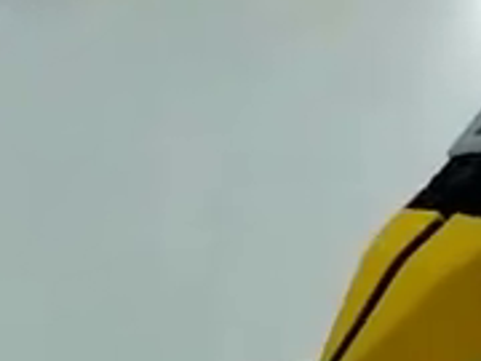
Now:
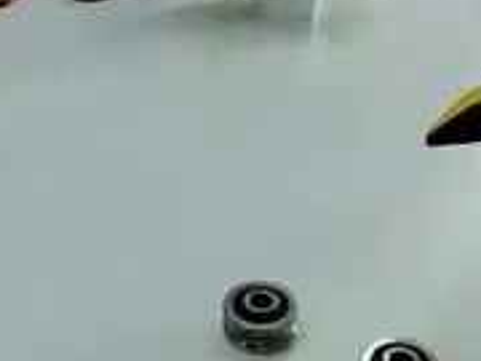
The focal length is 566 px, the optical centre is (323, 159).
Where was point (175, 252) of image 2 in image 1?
[101, 300]
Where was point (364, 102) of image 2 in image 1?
out of view
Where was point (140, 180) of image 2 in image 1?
[32, 161]
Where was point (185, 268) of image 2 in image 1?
[126, 335]
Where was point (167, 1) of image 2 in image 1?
out of view
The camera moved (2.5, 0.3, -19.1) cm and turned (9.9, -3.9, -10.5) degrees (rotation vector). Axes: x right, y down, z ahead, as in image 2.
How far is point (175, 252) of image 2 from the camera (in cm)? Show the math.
Same point in image 1: (101, 300)
Lens distortion: too large to triangulate
Depth ~ 36.7 cm
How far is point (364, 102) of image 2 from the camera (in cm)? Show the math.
Same point in image 1: out of view, so can't triangulate
Depth ~ 63.4 cm
